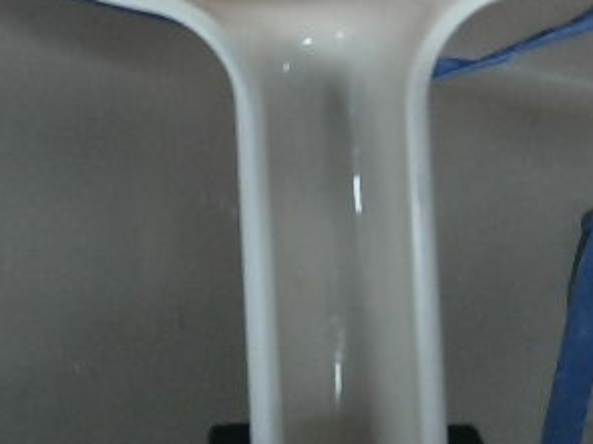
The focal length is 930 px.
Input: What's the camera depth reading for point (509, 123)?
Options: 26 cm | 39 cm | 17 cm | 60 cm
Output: 26 cm
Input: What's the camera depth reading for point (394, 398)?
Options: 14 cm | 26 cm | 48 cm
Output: 14 cm
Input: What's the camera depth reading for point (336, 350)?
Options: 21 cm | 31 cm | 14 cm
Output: 14 cm
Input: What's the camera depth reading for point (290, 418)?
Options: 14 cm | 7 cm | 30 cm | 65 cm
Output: 14 cm
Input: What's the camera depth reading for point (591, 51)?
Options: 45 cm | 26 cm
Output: 26 cm
